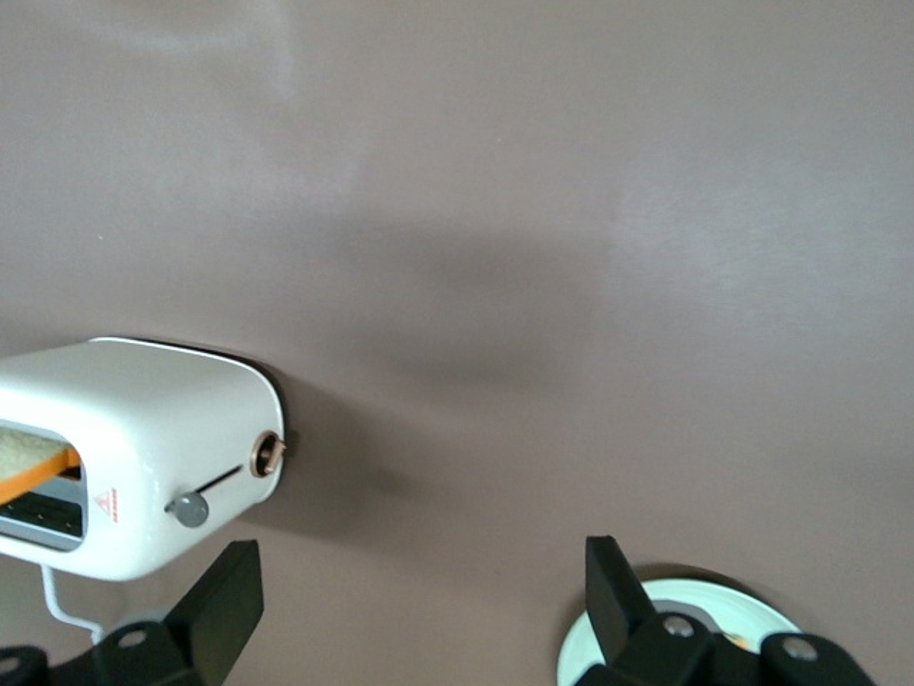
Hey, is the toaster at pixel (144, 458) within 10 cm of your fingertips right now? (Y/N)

N.

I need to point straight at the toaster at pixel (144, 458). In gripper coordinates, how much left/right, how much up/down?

19.7 cm left / 4.6 cm down.

